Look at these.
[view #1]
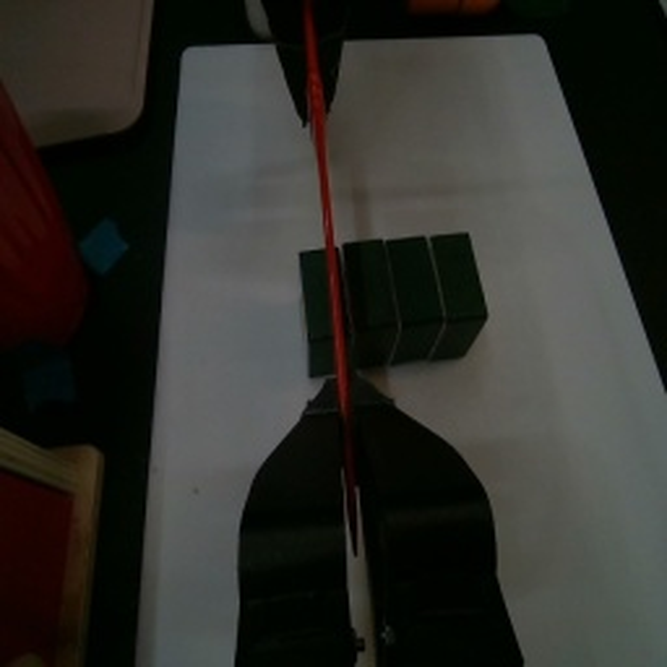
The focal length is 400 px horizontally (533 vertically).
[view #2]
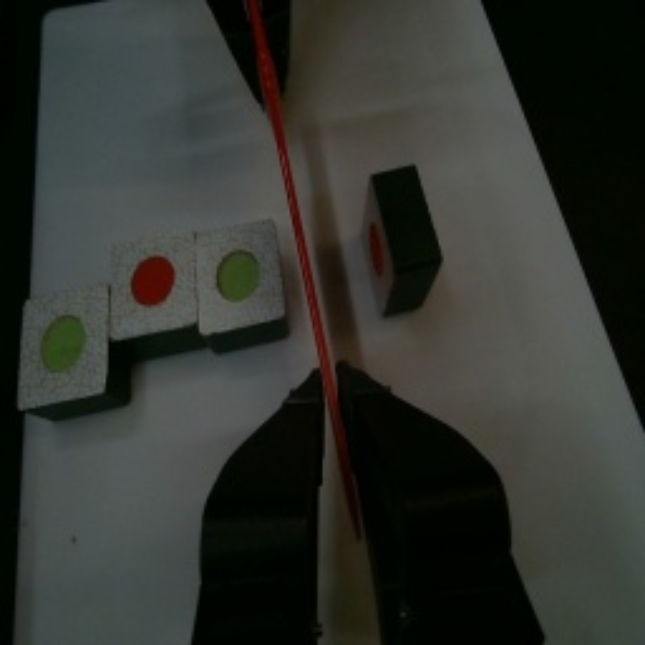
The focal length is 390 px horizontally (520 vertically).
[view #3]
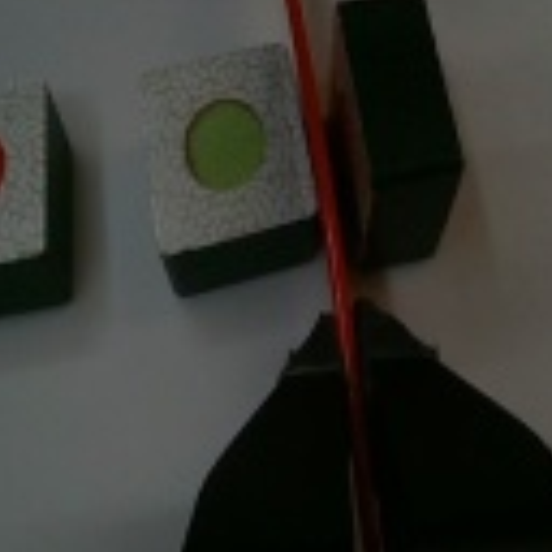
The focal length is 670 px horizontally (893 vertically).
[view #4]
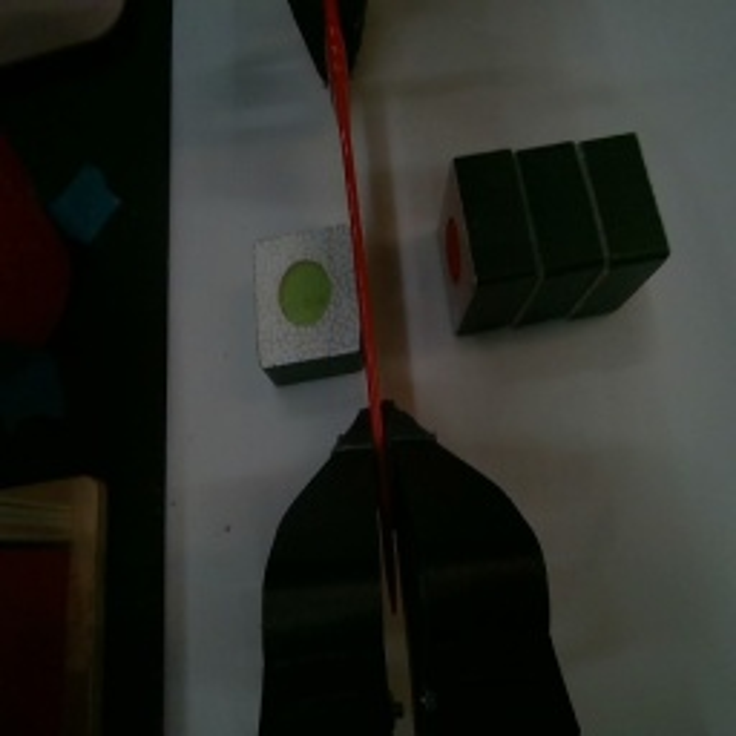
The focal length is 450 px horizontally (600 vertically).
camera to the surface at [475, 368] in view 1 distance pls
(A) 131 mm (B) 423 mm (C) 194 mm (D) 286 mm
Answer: C
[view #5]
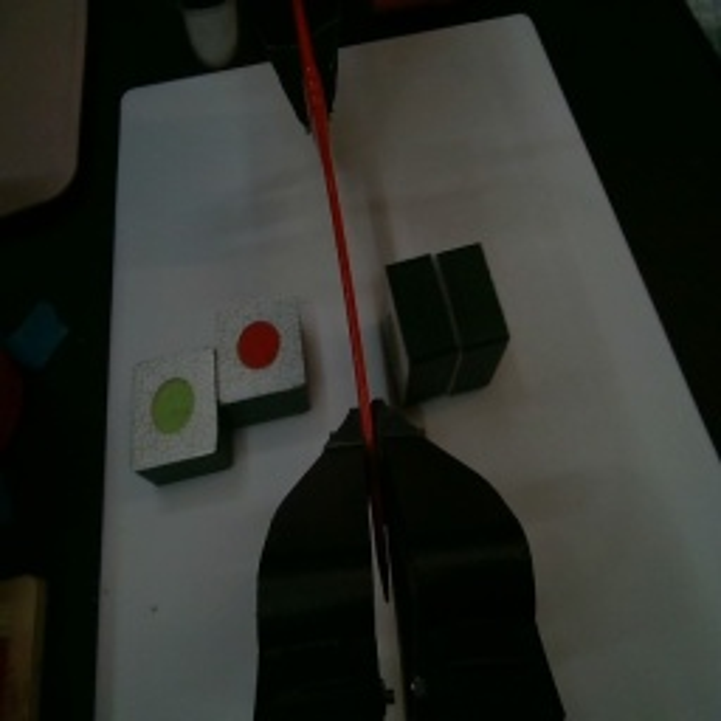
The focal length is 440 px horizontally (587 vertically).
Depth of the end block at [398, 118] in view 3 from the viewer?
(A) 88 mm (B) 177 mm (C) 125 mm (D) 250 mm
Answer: C
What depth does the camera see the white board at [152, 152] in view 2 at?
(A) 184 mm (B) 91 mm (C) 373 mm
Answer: A
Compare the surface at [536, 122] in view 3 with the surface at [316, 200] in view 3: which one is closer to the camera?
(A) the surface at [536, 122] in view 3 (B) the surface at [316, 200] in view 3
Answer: B
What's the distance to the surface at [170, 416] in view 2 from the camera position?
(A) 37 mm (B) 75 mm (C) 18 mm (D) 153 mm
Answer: D
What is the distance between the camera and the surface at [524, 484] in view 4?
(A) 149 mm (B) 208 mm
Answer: A
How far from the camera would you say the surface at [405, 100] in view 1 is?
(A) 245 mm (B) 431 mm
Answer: A
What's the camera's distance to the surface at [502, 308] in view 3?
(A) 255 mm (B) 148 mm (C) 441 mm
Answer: B
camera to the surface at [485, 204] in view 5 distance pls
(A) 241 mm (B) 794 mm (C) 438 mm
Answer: A
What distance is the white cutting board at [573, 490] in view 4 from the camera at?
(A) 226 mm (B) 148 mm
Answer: B
